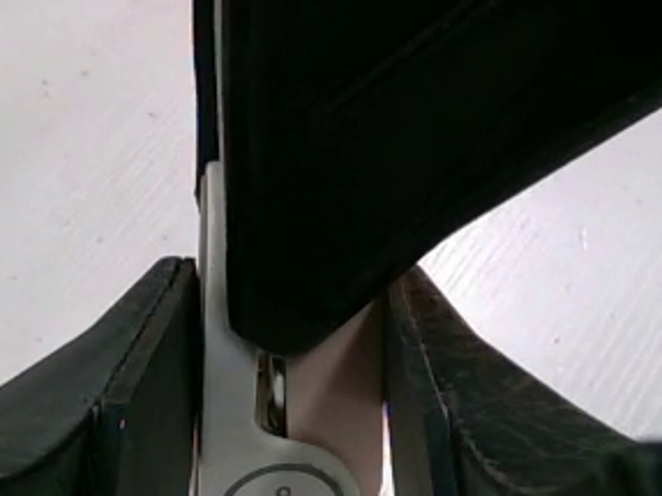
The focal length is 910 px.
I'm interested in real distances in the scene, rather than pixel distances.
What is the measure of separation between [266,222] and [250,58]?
2.2cm

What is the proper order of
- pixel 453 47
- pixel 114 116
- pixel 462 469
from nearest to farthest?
pixel 462 469
pixel 453 47
pixel 114 116

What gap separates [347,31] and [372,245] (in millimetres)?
28

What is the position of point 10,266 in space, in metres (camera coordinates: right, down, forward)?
(-0.131, 0.007, 0.368)

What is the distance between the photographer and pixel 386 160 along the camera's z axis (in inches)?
4.17

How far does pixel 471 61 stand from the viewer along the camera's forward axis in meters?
0.097

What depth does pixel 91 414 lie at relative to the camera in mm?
86

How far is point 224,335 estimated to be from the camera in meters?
0.129

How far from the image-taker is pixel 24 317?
0.357 m

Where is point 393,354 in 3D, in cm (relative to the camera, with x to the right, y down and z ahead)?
(0.9, 1.4, 12.6)

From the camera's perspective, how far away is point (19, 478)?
65mm

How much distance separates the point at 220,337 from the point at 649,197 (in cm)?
24.5

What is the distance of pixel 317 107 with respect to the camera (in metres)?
0.103

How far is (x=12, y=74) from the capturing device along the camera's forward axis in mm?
412

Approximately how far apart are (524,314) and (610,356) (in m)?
0.032

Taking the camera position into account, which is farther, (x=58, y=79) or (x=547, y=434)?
(x=58, y=79)

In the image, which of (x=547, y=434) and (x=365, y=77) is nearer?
(x=547, y=434)

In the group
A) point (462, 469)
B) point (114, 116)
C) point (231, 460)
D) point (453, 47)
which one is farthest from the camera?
point (114, 116)

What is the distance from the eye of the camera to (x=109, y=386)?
94 mm

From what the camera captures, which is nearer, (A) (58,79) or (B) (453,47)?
(B) (453,47)

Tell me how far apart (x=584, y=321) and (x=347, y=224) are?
0.224 m

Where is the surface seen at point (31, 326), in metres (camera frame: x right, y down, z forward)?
(-0.117, 0.030, 0.355)

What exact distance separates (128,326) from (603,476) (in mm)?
80
